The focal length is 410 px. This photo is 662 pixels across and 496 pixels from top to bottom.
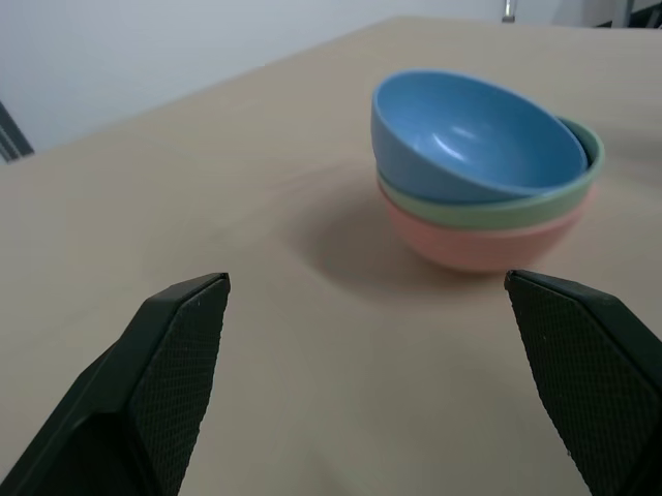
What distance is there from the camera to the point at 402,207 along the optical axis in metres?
0.241

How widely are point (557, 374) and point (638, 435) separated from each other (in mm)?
20

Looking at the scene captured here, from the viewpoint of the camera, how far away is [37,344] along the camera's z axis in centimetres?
29.0

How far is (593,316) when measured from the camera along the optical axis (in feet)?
0.233

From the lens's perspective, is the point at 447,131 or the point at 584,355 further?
the point at 447,131

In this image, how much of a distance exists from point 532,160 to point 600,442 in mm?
236

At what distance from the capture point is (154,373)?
0.062 metres

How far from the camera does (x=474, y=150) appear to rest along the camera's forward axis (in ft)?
0.939

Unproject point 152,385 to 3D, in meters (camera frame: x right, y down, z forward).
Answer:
(-0.027, 0.021, 0.061)

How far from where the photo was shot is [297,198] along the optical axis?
380 millimetres

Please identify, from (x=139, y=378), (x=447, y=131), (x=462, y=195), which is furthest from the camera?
(x=447, y=131)

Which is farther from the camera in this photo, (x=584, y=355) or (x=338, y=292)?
(x=338, y=292)

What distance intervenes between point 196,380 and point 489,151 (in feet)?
0.865

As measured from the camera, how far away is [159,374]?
2.49 inches

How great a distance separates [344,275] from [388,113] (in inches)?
4.49

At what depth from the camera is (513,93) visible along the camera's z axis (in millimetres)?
279

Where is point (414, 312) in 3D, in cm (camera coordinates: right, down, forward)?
(5.1, 3.9, 25.1)

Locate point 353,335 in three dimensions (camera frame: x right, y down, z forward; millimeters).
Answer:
(13, 52, 247)

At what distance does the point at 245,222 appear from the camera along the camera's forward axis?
14.37 inches

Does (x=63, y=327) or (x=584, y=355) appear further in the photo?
(x=63, y=327)

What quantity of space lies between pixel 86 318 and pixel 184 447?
10.98 inches

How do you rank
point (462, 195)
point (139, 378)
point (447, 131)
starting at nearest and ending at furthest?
point (139, 378) → point (462, 195) → point (447, 131)
